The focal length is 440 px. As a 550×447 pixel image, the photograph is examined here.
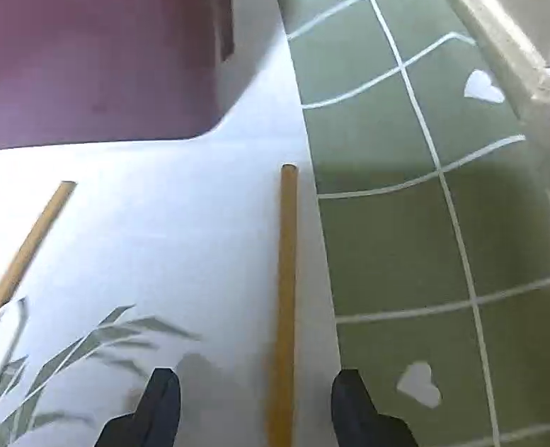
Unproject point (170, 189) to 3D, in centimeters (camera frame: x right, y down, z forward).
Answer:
(-4.0, -1.3, 16.4)

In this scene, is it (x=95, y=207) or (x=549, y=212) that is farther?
(x=95, y=207)

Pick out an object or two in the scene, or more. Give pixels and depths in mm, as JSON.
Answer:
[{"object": "holder", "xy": [44, 35], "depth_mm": 128}, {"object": "wooden chopstick", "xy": [279, 353], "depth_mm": 131}]

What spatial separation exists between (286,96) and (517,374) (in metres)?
0.145

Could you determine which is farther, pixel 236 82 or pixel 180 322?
pixel 236 82

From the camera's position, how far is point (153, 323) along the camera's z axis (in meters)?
0.136

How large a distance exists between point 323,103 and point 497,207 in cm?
8.6

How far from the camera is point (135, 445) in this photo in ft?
0.256

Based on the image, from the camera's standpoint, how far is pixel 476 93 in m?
0.140

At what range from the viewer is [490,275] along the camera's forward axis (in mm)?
132

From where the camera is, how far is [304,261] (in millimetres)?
148

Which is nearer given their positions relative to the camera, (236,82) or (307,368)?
(307,368)

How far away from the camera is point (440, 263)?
0.141m

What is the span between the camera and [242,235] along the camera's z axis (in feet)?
0.503

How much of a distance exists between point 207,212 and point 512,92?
12.0 cm

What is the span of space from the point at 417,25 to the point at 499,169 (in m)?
0.071

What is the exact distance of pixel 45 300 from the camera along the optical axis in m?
0.140

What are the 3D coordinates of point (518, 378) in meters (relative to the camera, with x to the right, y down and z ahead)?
(0.079, 0.048, 0.118)
